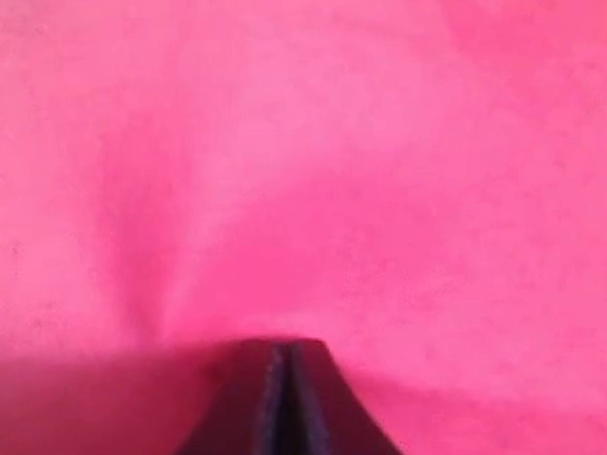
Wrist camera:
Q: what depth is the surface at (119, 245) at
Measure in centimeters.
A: Looks like 11.4 centimetres.
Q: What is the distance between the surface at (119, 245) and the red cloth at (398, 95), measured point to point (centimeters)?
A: My estimate is 5.1 centimetres.
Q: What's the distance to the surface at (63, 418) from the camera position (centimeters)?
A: It's roughly 11.6 centimetres from the lens.
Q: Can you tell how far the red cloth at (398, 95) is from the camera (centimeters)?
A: About 11.5 centimetres.
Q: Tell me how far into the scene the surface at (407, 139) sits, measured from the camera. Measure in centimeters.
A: Roughly 11.6 centimetres from the viewpoint.
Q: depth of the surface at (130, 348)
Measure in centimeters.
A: Roughly 11.6 centimetres from the viewpoint.
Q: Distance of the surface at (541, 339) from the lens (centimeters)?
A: Close to 12.3 centimetres.
